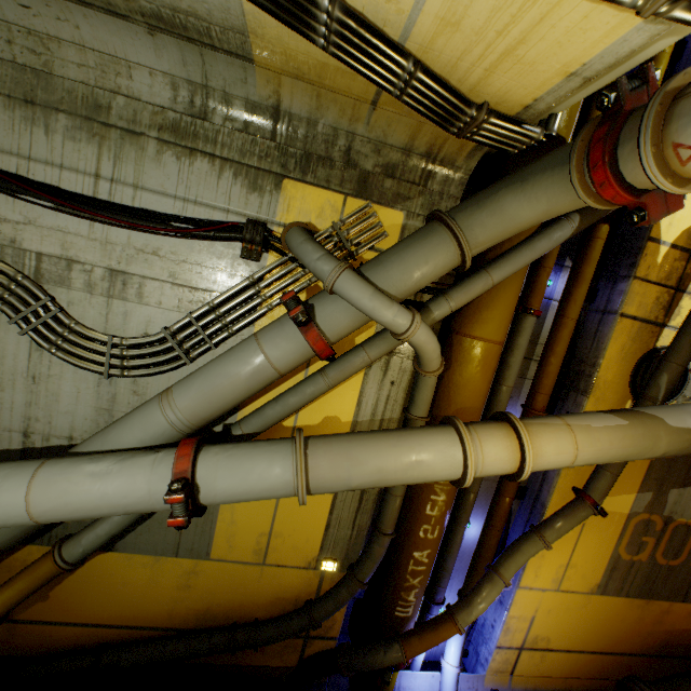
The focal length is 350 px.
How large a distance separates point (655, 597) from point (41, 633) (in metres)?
8.59

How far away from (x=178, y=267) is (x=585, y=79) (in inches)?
141

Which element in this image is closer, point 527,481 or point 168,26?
point 168,26

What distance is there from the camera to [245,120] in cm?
330

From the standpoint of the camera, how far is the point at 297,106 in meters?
3.22

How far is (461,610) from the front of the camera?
165 inches

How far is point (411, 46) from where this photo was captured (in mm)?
2264

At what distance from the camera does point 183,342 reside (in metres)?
3.62

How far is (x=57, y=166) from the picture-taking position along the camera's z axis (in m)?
3.20

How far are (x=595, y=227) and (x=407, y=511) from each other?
4.11 metres

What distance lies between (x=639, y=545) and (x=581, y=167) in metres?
5.72

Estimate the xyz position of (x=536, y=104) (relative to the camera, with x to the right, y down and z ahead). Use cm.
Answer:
(140, -177, 254)

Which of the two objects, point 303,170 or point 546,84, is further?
point 303,170

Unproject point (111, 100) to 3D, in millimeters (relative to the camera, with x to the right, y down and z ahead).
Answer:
(-2133, -2231, 3152)

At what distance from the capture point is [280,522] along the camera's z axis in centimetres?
425

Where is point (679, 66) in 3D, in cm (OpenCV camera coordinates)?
(404, -337, 418)

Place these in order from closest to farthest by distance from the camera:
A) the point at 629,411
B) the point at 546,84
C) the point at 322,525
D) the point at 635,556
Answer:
the point at 546,84
the point at 629,411
the point at 322,525
the point at 635,556

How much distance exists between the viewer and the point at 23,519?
8.52 feet

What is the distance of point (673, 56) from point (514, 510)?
622 cm

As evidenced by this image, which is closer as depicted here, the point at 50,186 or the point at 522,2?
the point at 522,2

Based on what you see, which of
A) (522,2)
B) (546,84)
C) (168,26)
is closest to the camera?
(522,2)

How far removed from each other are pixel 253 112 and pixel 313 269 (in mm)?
1680

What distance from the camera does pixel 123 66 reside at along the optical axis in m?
3.05
